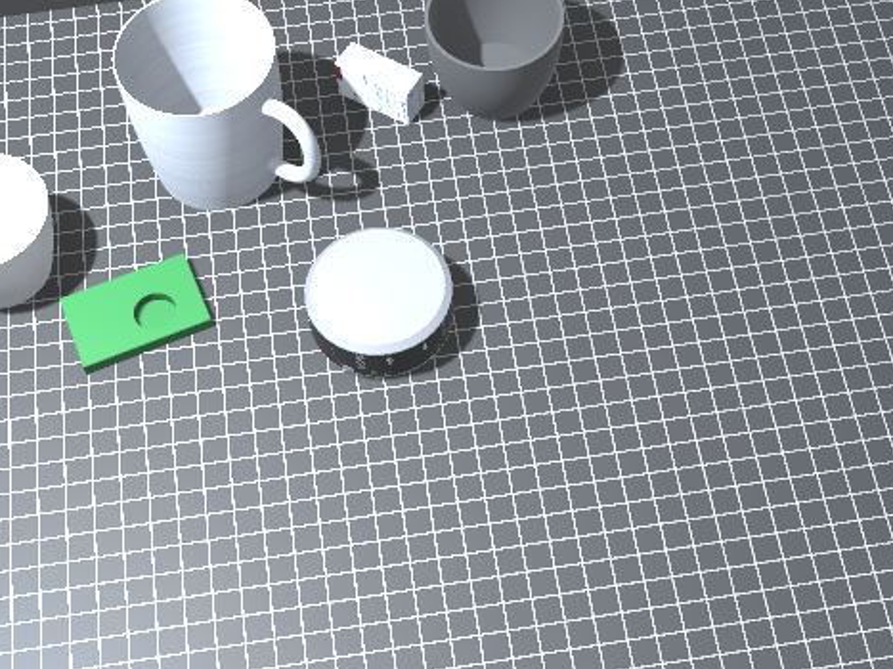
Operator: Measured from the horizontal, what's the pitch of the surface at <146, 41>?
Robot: 88 degrees
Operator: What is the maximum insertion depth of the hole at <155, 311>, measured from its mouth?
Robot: 0.8 centimetres
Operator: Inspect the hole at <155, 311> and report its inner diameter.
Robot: 2.5 centimetres
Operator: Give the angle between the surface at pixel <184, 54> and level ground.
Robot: 86 degrees
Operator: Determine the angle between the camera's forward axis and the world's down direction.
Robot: 29 degrees
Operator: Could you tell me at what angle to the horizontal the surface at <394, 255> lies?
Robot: 0 degrees
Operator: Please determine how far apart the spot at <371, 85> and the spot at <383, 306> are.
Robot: 16.5 centimetres
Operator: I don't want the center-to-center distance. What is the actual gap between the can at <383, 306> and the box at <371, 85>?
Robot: 9.6 centimetres
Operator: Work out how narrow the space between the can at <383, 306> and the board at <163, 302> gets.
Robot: 5.7 centimetres
